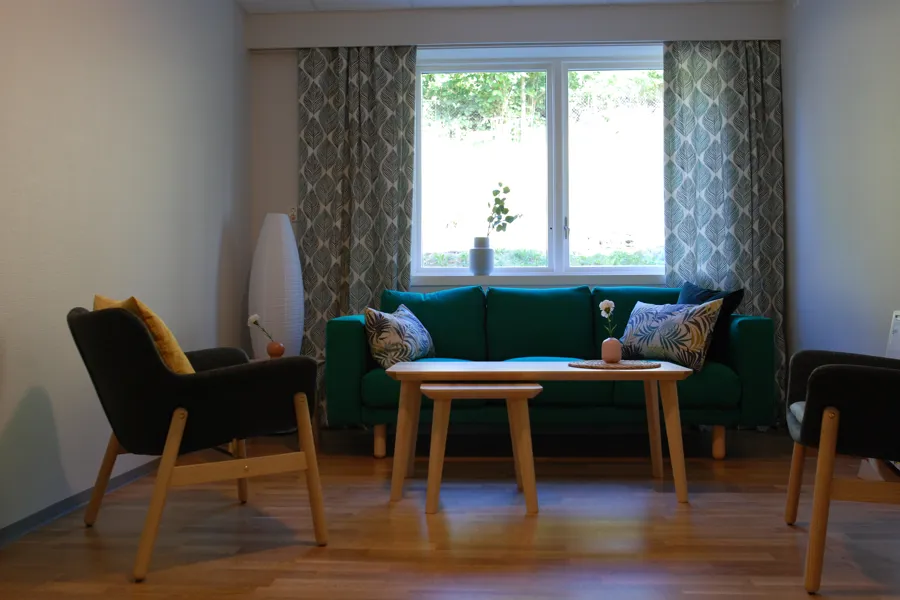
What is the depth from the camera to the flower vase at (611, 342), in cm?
318.0
